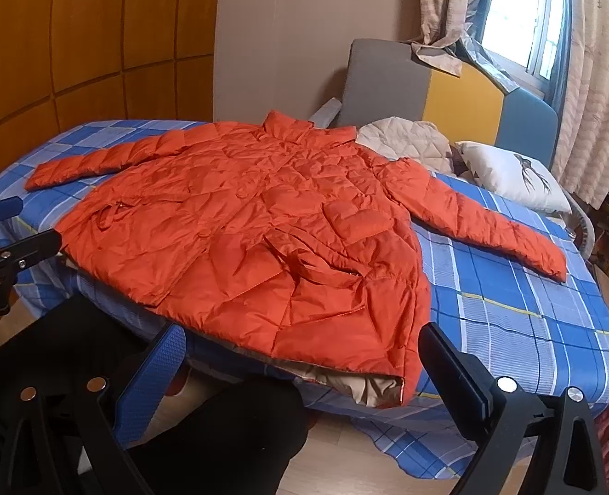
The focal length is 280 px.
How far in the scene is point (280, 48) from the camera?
1409mm

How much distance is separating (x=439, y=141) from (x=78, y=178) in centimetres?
124.6

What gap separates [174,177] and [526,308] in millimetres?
616

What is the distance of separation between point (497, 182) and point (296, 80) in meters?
1.282

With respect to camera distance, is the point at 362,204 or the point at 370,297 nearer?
the point at 370,297

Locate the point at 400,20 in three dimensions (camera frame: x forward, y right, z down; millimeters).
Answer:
(1100, 519, -1220)

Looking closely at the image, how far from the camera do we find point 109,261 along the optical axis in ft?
0.908

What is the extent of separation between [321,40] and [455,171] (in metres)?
1.053

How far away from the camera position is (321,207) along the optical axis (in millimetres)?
394

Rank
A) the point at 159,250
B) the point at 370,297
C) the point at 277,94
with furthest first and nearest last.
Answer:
the point at 277,94 → the point at 159,250 → the point at 370,297

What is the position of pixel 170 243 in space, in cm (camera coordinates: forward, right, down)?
(31.1, -15.8, -0.5)

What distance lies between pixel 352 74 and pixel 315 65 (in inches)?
17.04

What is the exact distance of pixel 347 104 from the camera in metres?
1.184

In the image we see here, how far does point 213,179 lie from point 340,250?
235 mm

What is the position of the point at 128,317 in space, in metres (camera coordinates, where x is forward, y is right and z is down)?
(0.331, -0.243, 0.097)

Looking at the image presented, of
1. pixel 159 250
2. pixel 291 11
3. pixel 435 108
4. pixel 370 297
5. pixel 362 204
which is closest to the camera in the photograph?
pixel 370 297

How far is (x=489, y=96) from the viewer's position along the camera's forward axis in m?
0.985

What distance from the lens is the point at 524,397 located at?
0.179ft

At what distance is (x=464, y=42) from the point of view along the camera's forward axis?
941 mm

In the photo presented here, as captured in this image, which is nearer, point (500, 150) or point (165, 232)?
point (165, 232)

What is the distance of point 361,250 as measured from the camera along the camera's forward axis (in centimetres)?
31.9

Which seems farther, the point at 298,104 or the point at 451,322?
the point at 298,104

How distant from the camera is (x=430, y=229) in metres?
0.460
